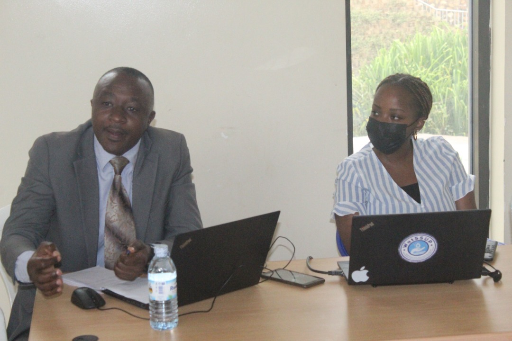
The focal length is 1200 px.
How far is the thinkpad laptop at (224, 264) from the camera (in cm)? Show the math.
Edges: (170, 255), (275, 229)
Actual span ≈ 25.4 cm
Span in the image = √((275 − 170)² + (255 − 229)²) = 108 px
Depth = focal length × actual span ÷ span in the image = 1200 × 25.4 ÷ 108 = 282.2 cm
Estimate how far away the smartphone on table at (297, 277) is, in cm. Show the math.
Edges: (262, 271), (319, 284)
Actual span ≈ 14.5 cm
Span in the image = √((319 − 262)² + (284 − 271)²) = 58 px
Depth = focal length × actual span ÷ span in the image = 1200 × 14.5 ÷ 58 = 300.0 cm
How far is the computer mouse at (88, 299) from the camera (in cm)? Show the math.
Edges: (73, 290), (104, 306)
Actual span ≈ 8.0 cm
Span in the image = √((104 − 73)² + (306 − 290)²) = 35 px
Depth = focal length × actual span ÷ span in the image = 1200 × 8.0 ÷ 35 = 274.3 cm
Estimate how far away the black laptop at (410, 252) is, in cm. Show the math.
Edges: (349, 251), (486, 244)
Actual span ≈ 32.5 cm
Span in the image = √((486 − 349)² + (251 − 244)²) = 137 px
Depth = focal length × actual span ÷ span in the image = 1200 × 32.5 ÷ 137 = 284.7 cm
